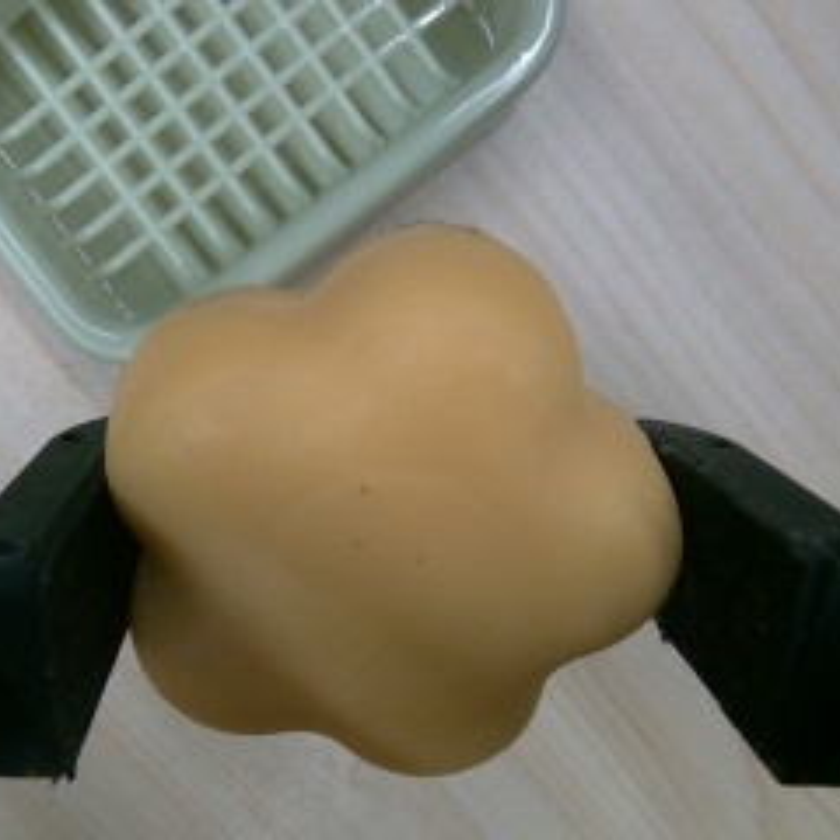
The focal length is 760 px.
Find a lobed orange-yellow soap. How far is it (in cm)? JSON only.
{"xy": [393, 498], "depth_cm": 7.2}
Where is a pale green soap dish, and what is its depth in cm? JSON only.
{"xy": [166, 141], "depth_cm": 16.6}
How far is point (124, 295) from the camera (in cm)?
16.5
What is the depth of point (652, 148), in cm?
18.0
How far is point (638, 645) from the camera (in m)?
0.196
